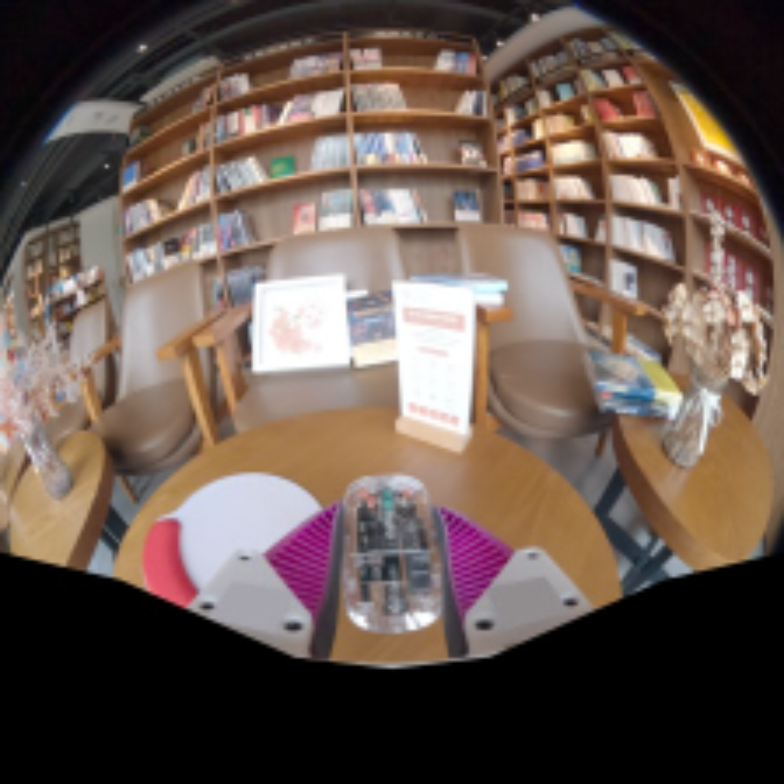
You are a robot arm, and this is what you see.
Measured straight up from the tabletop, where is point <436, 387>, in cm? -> 8.3 centimetres
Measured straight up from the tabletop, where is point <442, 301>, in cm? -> 19.9 centimetres
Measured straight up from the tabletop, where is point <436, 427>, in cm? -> 2.1 centimetres
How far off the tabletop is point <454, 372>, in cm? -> 11.3 centimetres
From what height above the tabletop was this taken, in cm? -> 28.7 centimetres
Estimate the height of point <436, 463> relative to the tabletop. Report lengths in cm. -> 0.0 centimetres
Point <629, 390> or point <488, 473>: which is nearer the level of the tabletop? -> point <488, 473>
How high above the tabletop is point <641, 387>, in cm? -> 4.5 centimetres
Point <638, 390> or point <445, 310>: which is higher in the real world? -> point <445, 310>
